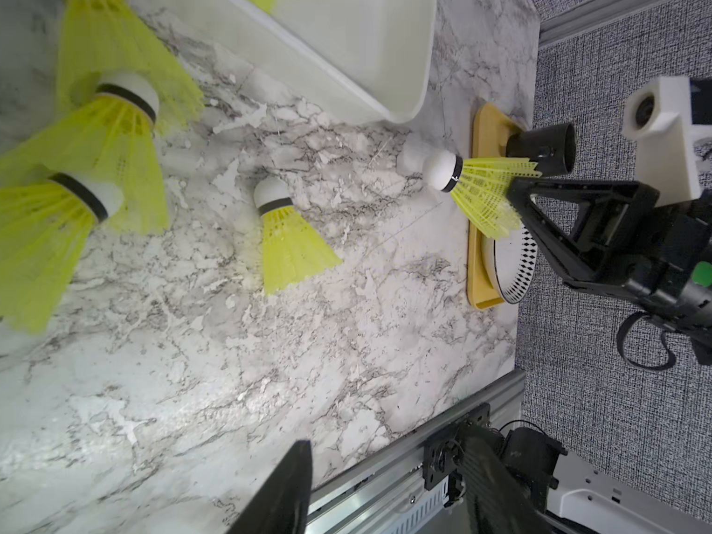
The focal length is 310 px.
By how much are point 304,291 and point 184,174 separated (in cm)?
12.3

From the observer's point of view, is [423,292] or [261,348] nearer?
[261,348]

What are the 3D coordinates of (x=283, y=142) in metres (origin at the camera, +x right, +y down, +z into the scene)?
(-0.058, -0.095, 0.266)

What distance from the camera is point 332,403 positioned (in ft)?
1.032

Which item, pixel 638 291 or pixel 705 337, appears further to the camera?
pixel 705 337

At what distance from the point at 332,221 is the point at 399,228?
0.101m

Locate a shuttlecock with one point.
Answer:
(474, 190)

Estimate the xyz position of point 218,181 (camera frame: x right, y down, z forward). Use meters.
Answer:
(-0.096, -0.057, 0.234)

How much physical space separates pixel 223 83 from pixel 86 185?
113 millimetres

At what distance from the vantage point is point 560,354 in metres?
0.657

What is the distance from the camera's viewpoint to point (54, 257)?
15.2cm

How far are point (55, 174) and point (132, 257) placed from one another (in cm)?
5.6

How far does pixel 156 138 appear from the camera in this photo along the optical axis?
20.9 cm

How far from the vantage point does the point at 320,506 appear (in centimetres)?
31.1

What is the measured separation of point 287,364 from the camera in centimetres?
27.8

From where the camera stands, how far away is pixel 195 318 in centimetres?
22.8

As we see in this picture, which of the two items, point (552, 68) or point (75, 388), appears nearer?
point (75, 388)

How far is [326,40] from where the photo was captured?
0.283 m
